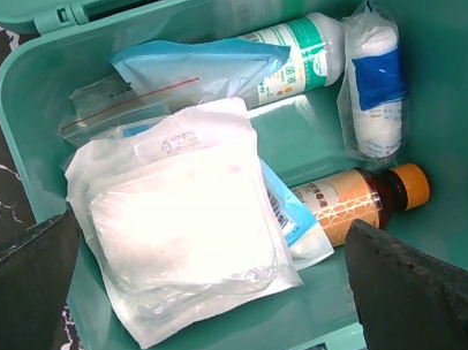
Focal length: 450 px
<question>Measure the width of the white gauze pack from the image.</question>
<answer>Side to side, the width of the white gauze pack is about 8.8cm.</answer>
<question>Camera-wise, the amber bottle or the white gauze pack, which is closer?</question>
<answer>Of the amber bottle and the white gauze pack, the camera is closer to the white gauze pack.</answer>
